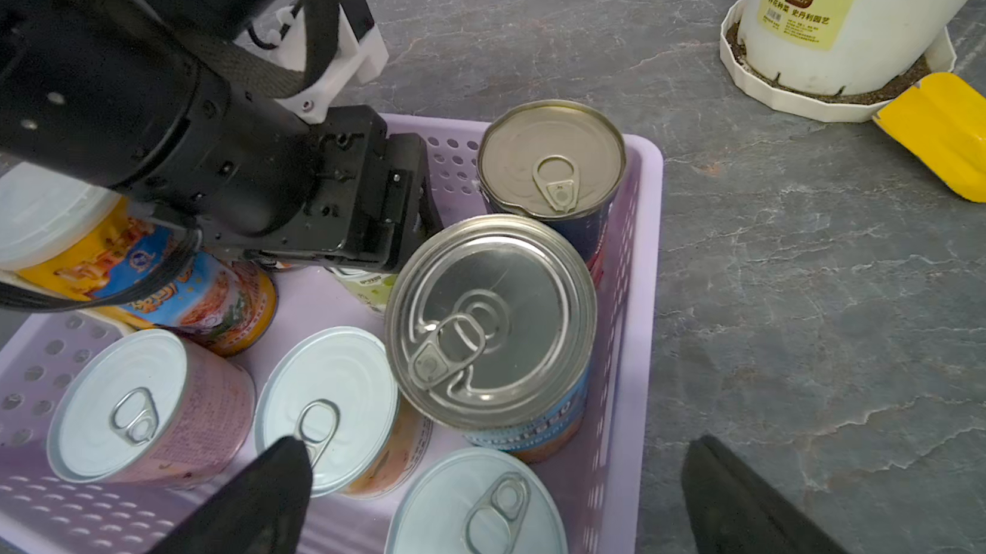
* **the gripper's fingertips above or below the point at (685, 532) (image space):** above
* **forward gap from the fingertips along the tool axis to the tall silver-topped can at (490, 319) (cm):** 6.8
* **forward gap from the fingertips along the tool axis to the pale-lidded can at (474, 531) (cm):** 3.5
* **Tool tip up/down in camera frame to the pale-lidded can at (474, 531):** down
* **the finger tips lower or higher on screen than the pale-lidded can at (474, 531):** higher
